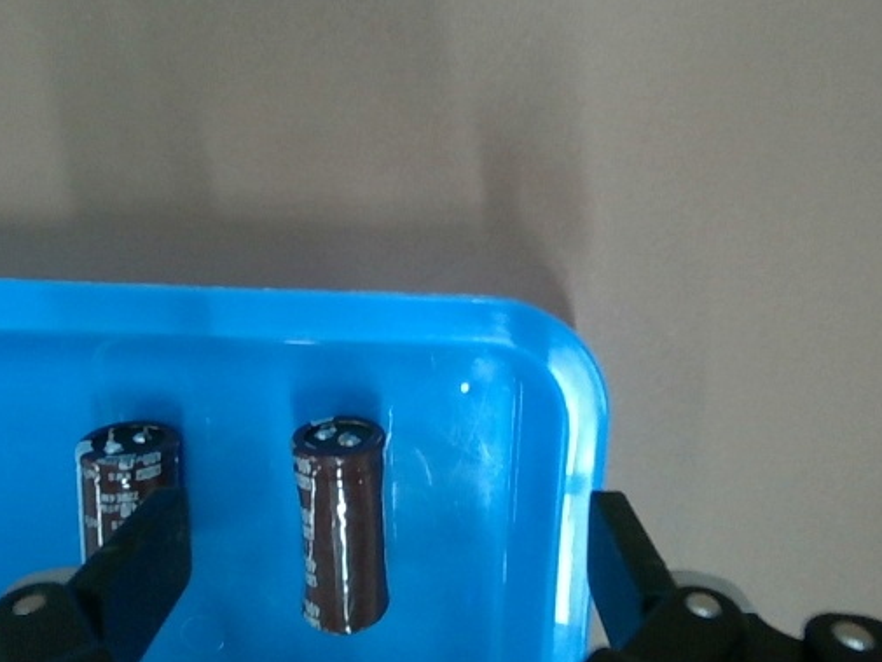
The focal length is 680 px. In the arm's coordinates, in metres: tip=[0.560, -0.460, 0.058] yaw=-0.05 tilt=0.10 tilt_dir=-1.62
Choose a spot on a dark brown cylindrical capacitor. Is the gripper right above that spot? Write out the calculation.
Dark brown cylindrical capacitor: pixel (339, 451)
Spot straight below the gripper: (401, 418)
Offset right in the image ≈ -0.017 m
Offset up in the image ≈ 0.000 m
Image right, in the arm's axes = (cos(yaw), sin(yaw)) = (cos(-0.05), sin(-0.05)) = (0.999, -0.050)
Image up, in the arm's axes = (-sin(yaw), cos(yaw)) = (0.050, 0.999)
Move = offset right × image right + offset up × image up = -0.017 × (0.999, -0.050) + 0.000 × (0.050, 0.999) = (-0.017, 0.001) m
Target = tip + move = (0.560, -0.460) + (-0.017, 0.001) = (0.543, -0.459) m
Distance to move = √((-0.017)² + 0.001²) = 0.017 m
Lined up (within 0.02 m)? 0.017 < 0.02, so yes
